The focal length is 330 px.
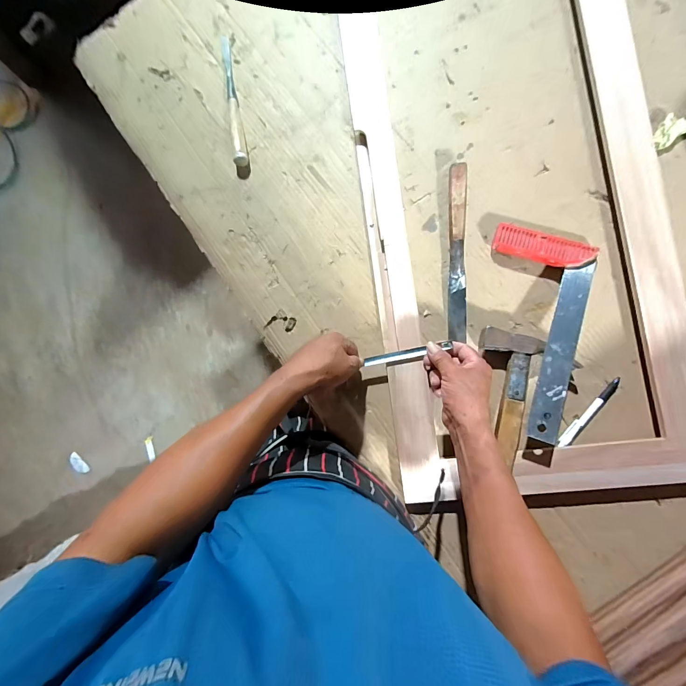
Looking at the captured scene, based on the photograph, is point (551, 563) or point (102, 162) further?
point (102, 162)

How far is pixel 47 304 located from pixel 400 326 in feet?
5.680

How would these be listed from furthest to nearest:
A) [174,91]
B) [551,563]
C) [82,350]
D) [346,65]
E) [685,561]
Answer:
[82,350] > [174,91] > [346,65] > [685,561] > [551,563]

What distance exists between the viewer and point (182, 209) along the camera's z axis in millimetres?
594

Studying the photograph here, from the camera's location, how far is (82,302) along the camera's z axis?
148.5cm

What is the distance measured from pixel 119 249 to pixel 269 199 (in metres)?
1.275

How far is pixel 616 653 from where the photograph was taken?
41.2 centimetres

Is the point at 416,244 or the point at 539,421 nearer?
the point at 539,421

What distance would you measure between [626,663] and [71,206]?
220.1 centimetres

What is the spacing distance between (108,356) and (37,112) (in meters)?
1.236

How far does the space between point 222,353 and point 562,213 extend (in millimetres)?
1280

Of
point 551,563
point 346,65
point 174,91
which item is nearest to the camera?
point 551,563

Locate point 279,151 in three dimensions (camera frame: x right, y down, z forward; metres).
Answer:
(-0.113, -0.339, 0.581)

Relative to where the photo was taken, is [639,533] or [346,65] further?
[346,65]

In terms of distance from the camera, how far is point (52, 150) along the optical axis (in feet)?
5.026

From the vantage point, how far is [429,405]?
0.498 meters

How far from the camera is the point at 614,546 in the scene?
478 mm

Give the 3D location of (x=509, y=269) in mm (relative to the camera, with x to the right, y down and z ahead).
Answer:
(262, -116, 516)

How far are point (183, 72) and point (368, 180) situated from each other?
420mm

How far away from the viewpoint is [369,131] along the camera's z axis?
0.532 metres

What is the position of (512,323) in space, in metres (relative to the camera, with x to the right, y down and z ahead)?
(0.265, -0.030, 0.513)

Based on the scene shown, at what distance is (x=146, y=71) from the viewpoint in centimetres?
61.6

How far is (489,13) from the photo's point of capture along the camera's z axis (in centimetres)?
54.1
